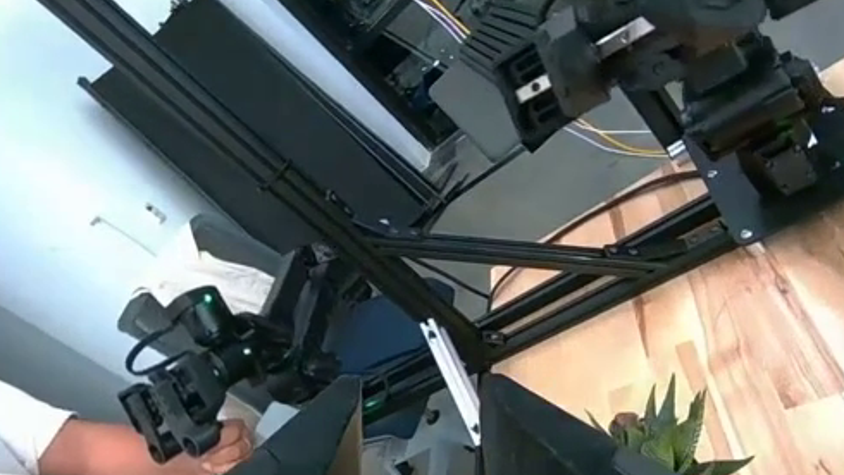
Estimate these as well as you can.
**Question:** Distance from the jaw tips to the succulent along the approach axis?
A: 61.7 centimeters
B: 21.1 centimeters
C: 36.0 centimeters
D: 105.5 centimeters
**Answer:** B: 21.1 centimeters

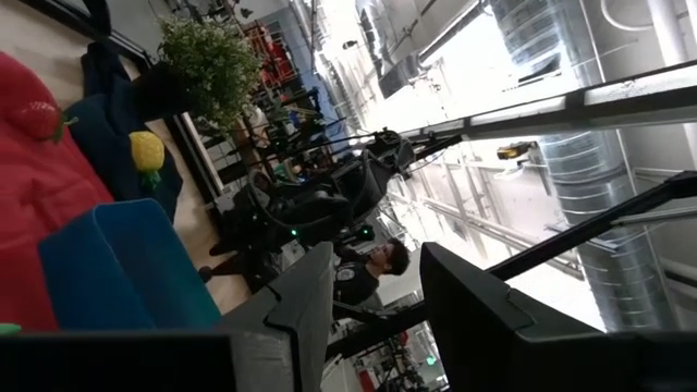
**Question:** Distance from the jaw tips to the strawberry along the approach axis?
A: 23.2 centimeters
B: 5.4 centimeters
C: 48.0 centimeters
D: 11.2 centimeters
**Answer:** A: 23.2 centimeters

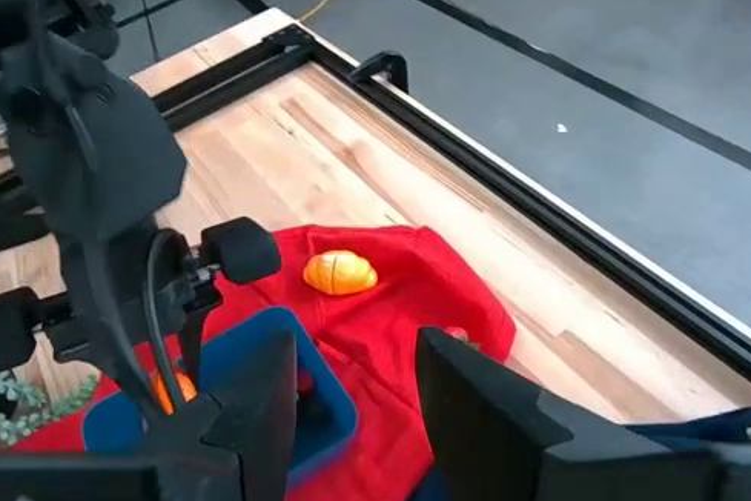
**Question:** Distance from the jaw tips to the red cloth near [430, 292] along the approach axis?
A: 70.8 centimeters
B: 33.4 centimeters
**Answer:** B: 33.4 centimeters

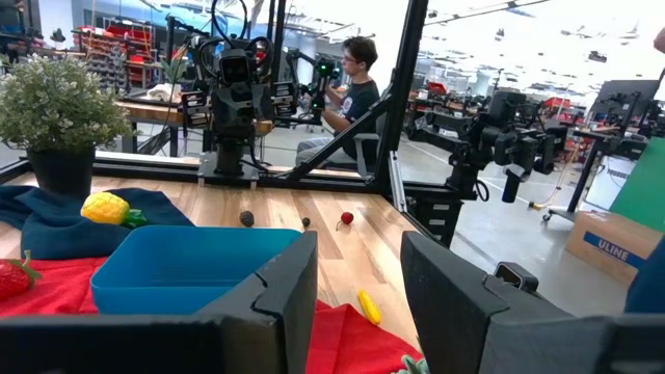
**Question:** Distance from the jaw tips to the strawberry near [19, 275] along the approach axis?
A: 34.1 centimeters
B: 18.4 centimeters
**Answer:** B: 18.4 centimeters

